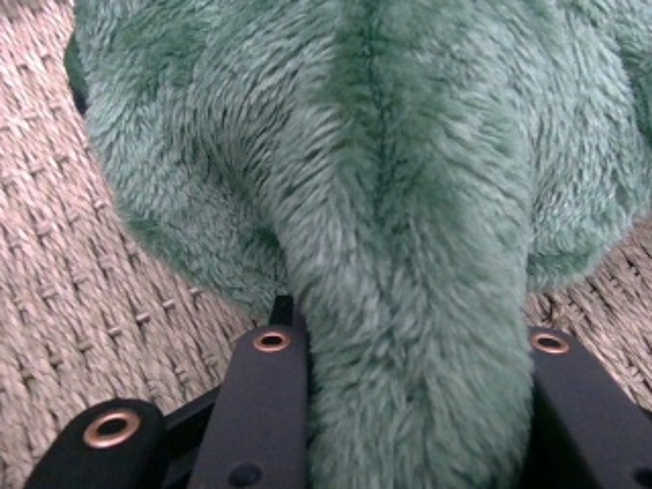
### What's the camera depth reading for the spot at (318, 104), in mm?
74 millimeters

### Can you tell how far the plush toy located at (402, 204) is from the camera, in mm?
69 millimeters

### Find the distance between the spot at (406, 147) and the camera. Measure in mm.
70 millimeters

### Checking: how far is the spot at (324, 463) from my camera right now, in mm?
64 millimeters

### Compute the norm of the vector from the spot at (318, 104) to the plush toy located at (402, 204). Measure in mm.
22 millimeters

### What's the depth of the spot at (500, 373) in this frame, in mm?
64 millimeters

